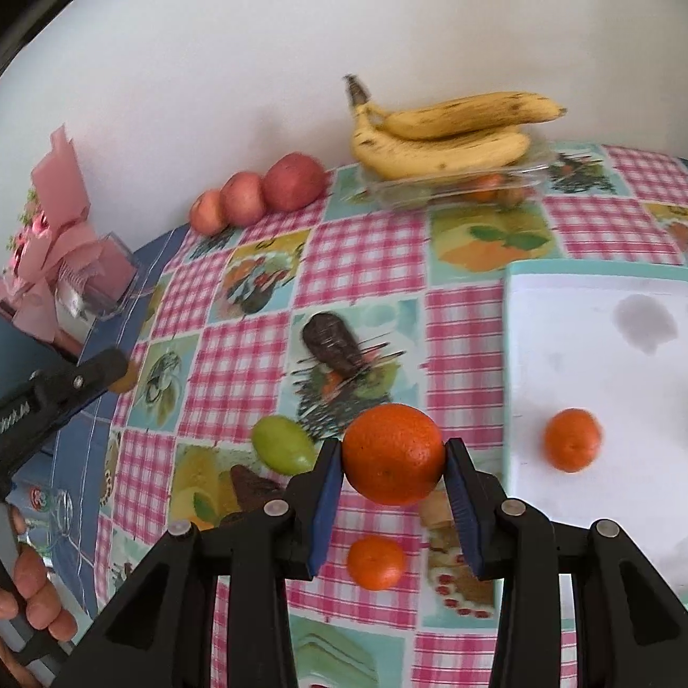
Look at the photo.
A grasp on the dark wrinkled fruit at <328, 337> requires a jaw opening of about 3.1 cm.
The camera is separated from the dark wrinkled fruit at <328, 337> by 23.0 cm.
